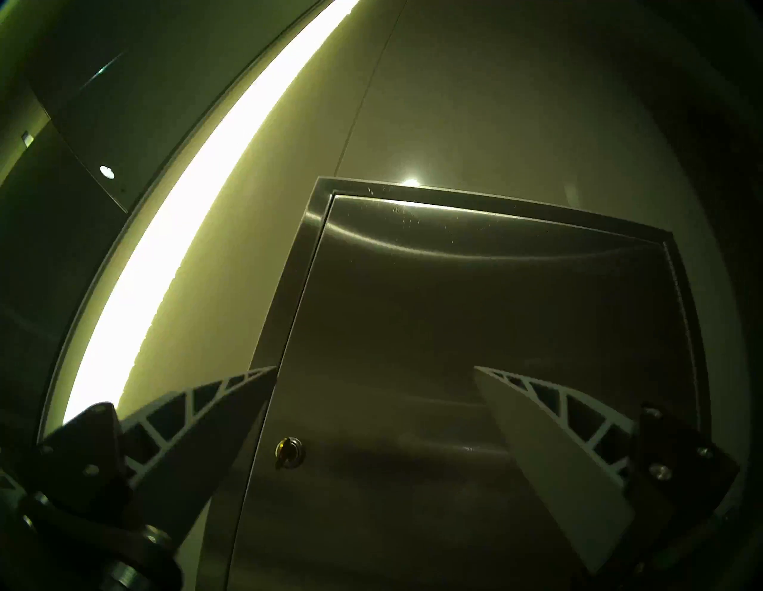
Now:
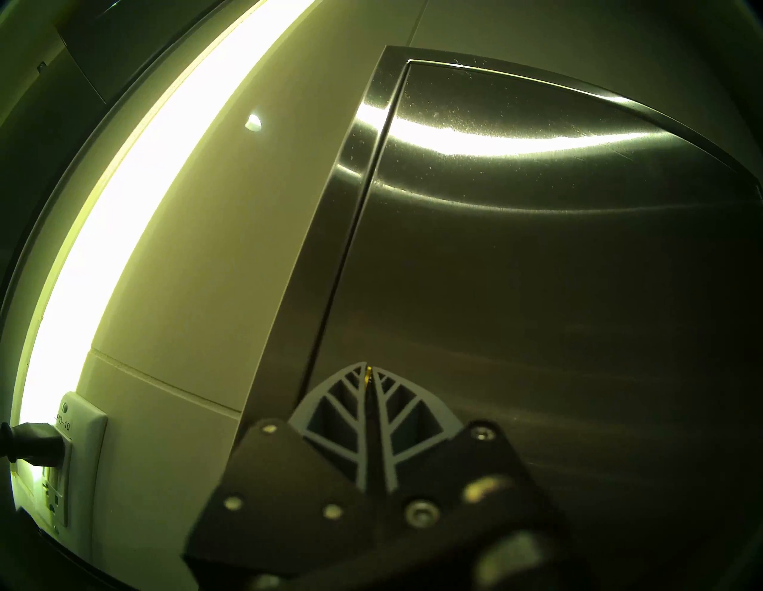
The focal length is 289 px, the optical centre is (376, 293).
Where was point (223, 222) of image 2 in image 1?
[202, 333]
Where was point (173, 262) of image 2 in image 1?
[169, 362]
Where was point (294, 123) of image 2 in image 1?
[250, 252]
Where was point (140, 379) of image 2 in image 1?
hidden
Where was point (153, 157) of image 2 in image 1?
[146, 275]
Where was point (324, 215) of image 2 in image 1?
[270, 329]
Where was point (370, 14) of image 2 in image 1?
[310, 137]
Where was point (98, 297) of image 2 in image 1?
[115, 386]
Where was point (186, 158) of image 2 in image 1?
[173, 278]
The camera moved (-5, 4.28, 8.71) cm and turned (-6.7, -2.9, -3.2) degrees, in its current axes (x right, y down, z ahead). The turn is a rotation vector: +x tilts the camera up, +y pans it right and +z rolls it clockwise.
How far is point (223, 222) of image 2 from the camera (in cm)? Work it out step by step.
Same point in image 1: (202, 333)
Lens distortion: too large to triangulate
Depth by eye ≈ 17.6 cm
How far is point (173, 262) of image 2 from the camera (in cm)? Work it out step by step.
Same point in image 1: (169, 362)
Lens distortion: too large to triangulate
Depth by eye ≈ 16.9 cm
